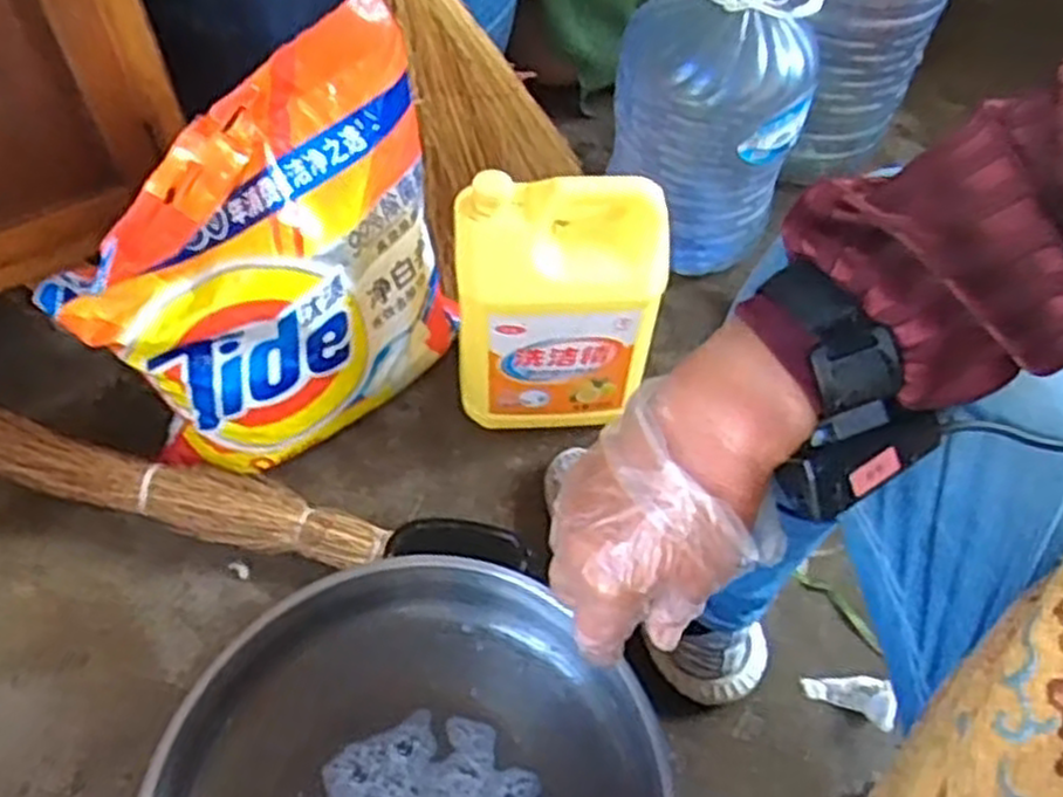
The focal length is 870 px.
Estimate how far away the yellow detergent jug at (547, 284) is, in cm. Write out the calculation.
Edge pixels: (560, 177), (560, 428)
Real size: about 22.7 cm
Size in pixels = 428 - 177 = 251 px
Distance from the camera = focal length * real size / size in pixels = 870 * 22.7 / 251 = 78.7 cm
